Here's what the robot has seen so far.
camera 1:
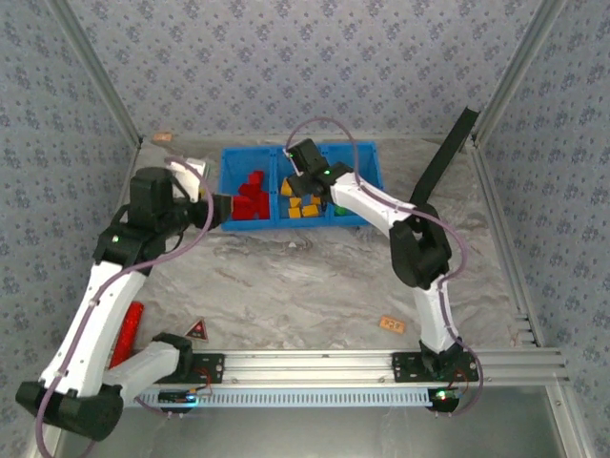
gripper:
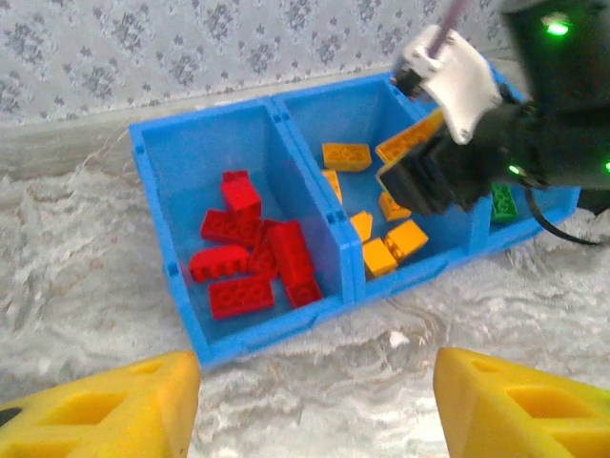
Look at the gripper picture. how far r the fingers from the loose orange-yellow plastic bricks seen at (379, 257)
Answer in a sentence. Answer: The Euclidean distance from the gripper fingertips to the loose orange-yellow plastic bricks seen at (379, 257) is 33.0 cm.
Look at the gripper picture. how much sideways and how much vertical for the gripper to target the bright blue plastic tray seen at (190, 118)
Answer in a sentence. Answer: The sideways and vertical offset from the gripper's axis to the bright blue plastic tray seen at (190, 118) is 12.8 cm left and 0.9 cm up.
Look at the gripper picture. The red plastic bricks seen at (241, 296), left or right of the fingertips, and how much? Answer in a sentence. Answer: The TCP must translate sideways to align with the red plastic bricks seen at (241, 296), by 7.6 cm left.
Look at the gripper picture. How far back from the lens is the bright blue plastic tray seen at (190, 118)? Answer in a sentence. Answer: The image puts the bright blue plastic tray seen at (190, 118) at a depth of 38.5 cm.
